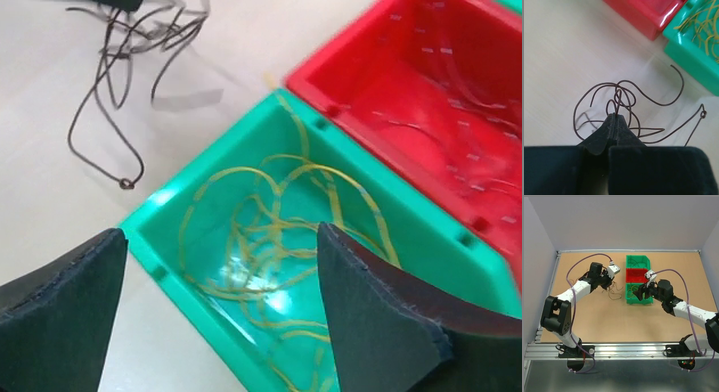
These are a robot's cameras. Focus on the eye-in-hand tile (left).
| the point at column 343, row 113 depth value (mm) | 236 |
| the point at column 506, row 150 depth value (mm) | 300 |
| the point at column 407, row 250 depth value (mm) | 245 |
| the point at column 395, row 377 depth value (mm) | 80 |
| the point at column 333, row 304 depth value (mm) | 129 |
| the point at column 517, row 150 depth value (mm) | 299 |
